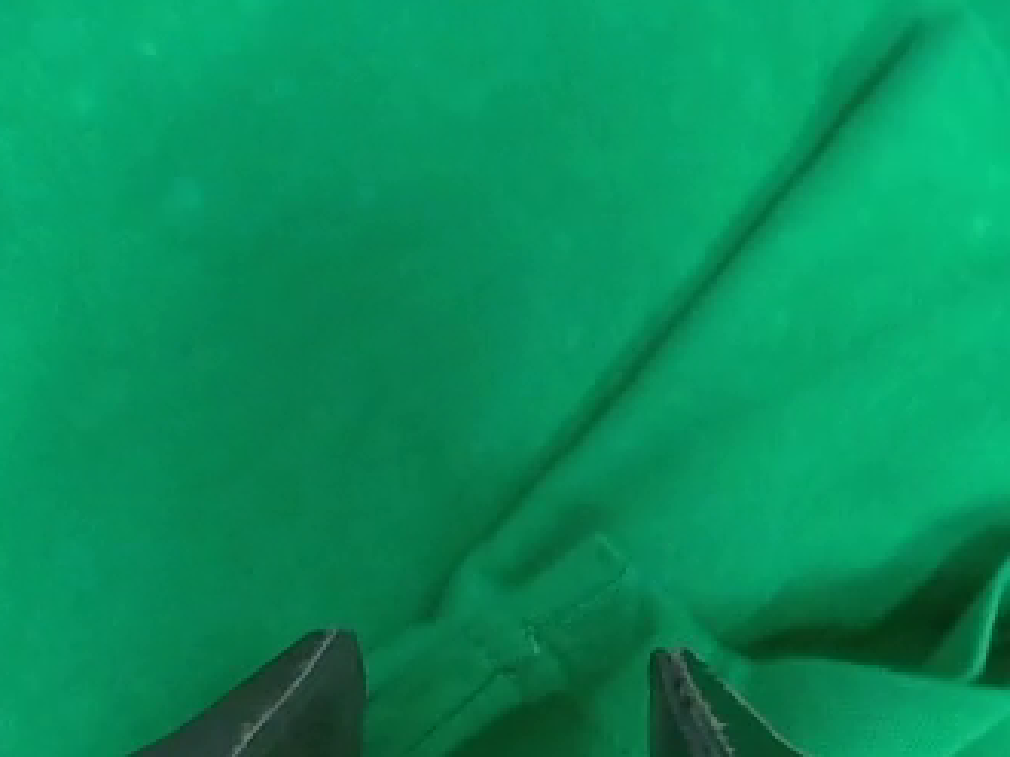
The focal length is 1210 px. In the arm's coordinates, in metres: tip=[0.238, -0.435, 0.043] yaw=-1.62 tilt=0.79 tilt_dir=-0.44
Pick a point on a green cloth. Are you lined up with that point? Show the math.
Green cloth: pixel (556, 230)
Where the gripper would land if it went straight down: (457, 635)
Error right in the picture ≈ 0.014 m
Error up in the picture ≈ 0.055 m
Picture right, in the arm's axes = (cos(yaw), sin(yaw)) = (cos(-1.62), sin(-1.62)) = (-0.049, -0.999)
Picture up, in the arm's axes = (-sin(yaw), cos(yaw)) = (0.999, -0.049)
Move = error right × picture right + error up × picture up = 0.014 × (-0.049, -0.999) + 0.055 × (0.999, -0.049) = (0.054, -0.017) m
Goal = tip + move = (0.238, -0.435) + (0.054, -0.017) = (0.292, -0.452) m
Distance to move = √(0.054² + (-0.017)²) = 0.057 m
Lined up (within 0.02 m)? 0.057 ≥ 0.02, so no
